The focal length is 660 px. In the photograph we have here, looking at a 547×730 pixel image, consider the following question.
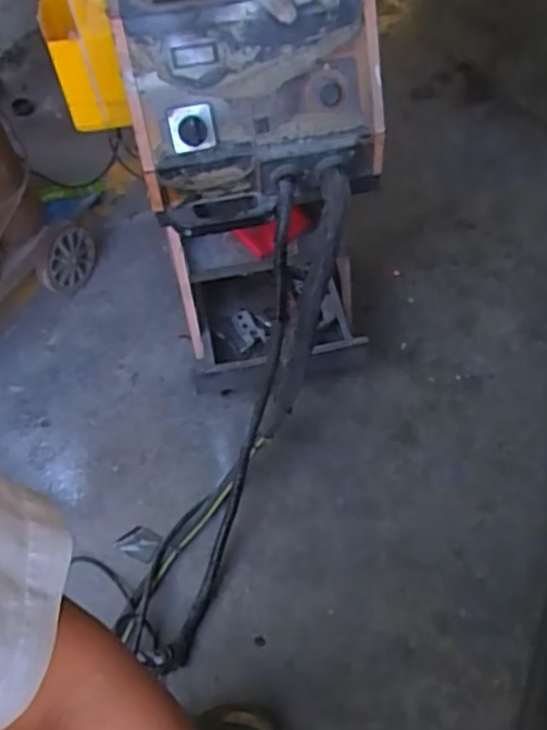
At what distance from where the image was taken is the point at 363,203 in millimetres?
1691

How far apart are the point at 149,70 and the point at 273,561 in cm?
93.0

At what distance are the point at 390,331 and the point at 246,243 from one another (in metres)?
0.48

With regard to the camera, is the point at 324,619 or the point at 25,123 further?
the point at 25,123

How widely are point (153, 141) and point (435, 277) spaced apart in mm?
966

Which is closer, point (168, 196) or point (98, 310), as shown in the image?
point (168, 196)

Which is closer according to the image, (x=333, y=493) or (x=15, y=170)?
(x=333, y=493)

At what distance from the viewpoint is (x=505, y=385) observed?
1543 millimetres

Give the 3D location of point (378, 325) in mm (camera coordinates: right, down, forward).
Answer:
(260, -97, 1625)

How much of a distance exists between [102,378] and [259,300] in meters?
0.42

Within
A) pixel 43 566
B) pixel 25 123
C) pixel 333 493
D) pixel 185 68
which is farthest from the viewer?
pixel 25 123

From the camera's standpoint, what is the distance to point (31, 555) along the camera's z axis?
310 mm

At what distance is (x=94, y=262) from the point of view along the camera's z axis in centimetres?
174.5

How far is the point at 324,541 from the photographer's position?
1.37m

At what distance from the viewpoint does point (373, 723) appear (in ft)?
3.90

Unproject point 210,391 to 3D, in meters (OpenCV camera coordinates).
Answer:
(-0.139, 0.060, 1.481)

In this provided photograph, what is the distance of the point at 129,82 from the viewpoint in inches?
36.45

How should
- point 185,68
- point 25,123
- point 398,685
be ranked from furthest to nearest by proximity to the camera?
1. point 25,123
2. point 398,685
3. point 185,68

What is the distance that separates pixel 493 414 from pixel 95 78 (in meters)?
1.07

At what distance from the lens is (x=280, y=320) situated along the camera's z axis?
45.08 inches

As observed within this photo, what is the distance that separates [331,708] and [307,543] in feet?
1.00

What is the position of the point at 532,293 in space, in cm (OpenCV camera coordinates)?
(66.8, -18.5, 168.2)

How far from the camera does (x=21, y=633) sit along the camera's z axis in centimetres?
29.0
